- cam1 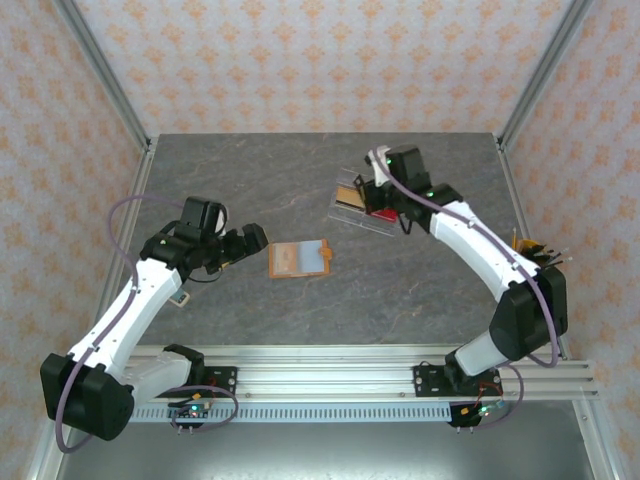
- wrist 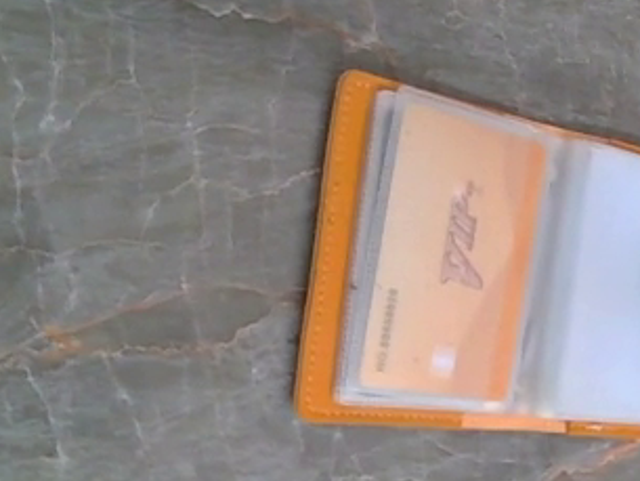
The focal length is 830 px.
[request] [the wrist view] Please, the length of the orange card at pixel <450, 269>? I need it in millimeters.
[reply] 89 millimetres
